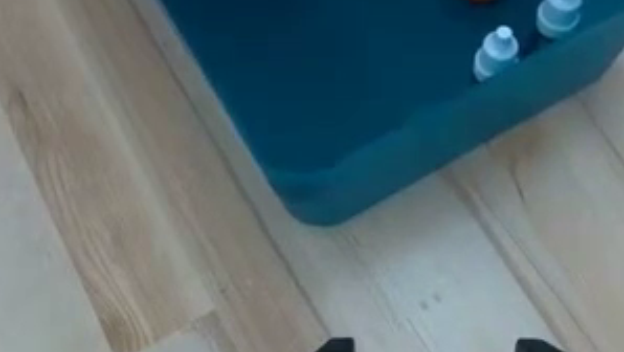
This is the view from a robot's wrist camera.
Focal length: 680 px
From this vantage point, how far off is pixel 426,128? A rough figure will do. 25 centimetres.
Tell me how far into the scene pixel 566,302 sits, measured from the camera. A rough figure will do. 27 centimetres.
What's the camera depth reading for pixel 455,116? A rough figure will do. 26 centimetres.
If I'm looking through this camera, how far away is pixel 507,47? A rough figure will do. 28 centimetres.
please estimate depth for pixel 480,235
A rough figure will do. 28 centimetres.
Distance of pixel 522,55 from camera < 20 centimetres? No.
